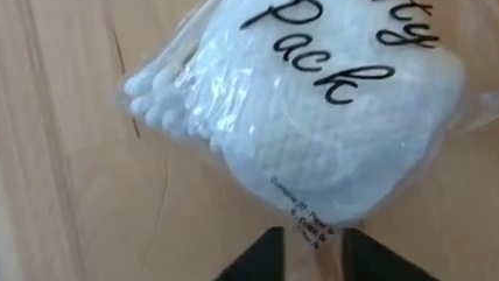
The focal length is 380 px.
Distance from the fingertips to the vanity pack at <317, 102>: 4.2 cm.
